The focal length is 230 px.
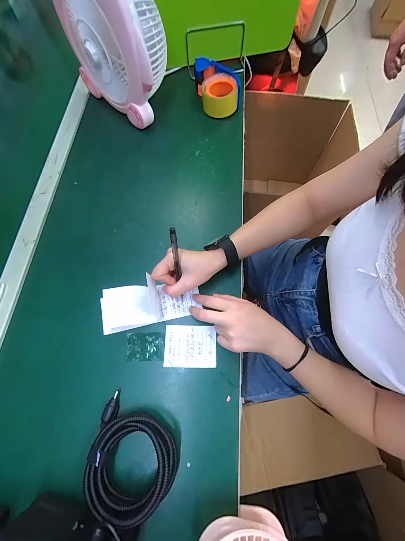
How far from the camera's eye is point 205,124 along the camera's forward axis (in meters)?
0.546

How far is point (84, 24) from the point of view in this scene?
1.368 ft

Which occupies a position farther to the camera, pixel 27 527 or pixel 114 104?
pixel 114 104

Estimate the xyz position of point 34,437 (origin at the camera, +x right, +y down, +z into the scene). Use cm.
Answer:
(-24.8, 24.6, 33.8)

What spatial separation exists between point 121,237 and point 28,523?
40.1 centimetres

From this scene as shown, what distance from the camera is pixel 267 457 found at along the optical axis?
0.660 m

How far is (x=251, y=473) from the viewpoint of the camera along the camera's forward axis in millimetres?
651

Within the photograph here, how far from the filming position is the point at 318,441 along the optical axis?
651 mm

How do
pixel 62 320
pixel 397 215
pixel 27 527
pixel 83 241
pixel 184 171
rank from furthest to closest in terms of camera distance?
pixel 184 171 > pixel 83 241 > pixel 62 320 > pixel 27 527 > pixel 397 215

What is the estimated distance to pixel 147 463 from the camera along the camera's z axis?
0.332 meters

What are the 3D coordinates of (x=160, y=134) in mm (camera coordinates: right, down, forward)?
(-98, -313, 528)

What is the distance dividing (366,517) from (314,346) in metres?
0.789

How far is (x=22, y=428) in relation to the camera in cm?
34.2

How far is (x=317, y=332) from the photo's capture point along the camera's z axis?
427 mm

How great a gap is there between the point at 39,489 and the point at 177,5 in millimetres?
839

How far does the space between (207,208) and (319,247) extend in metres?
0.254

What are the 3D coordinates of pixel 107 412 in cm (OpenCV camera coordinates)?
(-14.0, 20.9, 33.6)

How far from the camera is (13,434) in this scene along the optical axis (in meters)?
0.339

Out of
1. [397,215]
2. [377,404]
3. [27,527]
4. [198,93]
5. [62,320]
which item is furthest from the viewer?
[198,93]

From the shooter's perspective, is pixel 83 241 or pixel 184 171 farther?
pixel 184 171

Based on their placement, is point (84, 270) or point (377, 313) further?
point (84, 270)

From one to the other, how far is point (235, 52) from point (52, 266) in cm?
69.7

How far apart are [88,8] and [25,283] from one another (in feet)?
1.593
